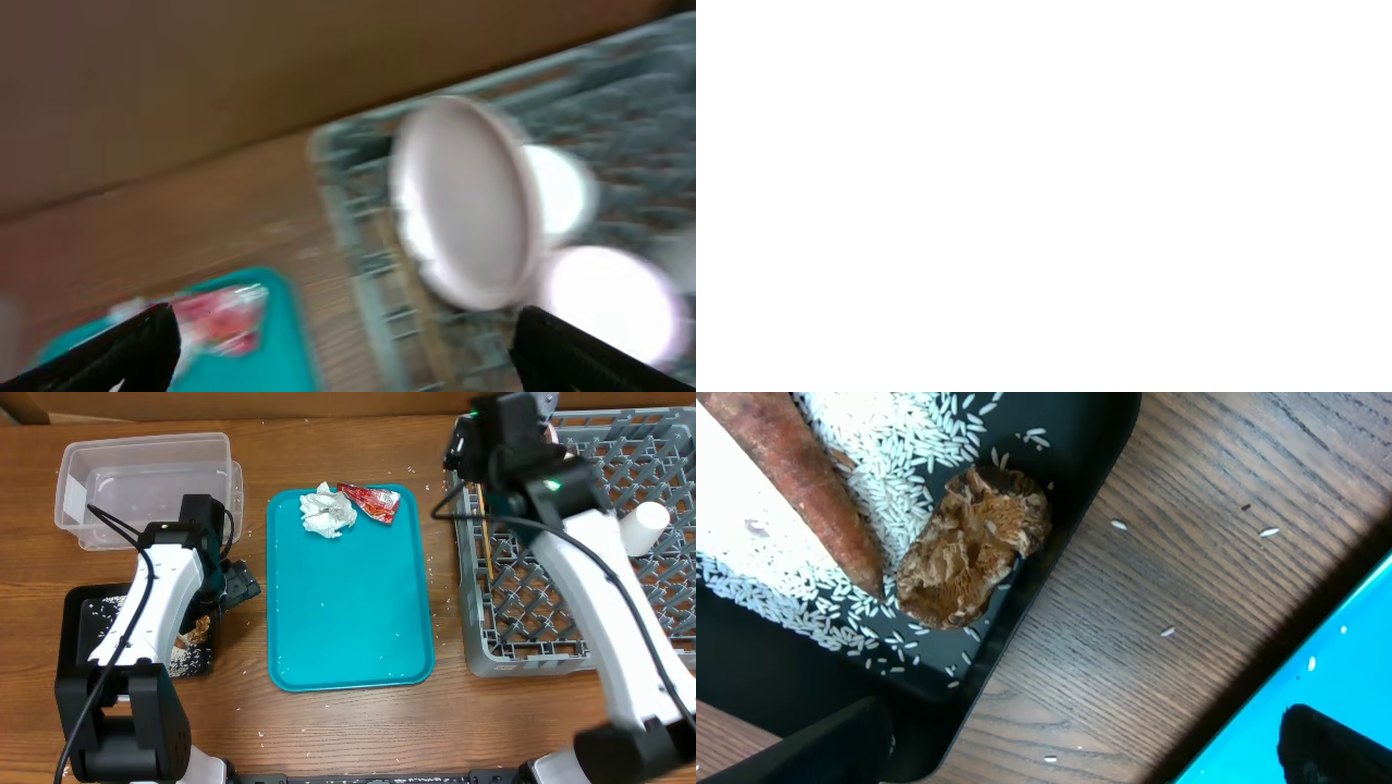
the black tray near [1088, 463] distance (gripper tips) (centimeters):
9.1
